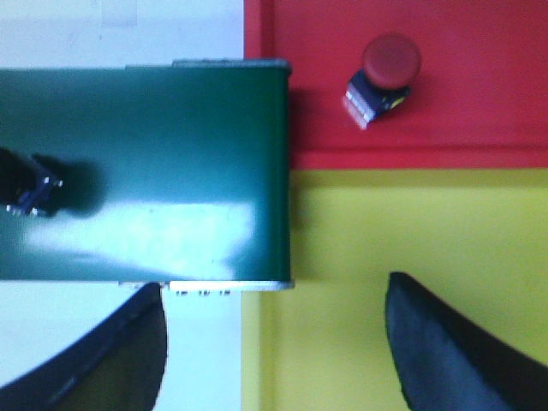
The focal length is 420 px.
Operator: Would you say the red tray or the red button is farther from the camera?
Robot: Between the red button and the red tray, the one that lies farther from the camera is the red tray.
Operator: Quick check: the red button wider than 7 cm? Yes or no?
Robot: No.
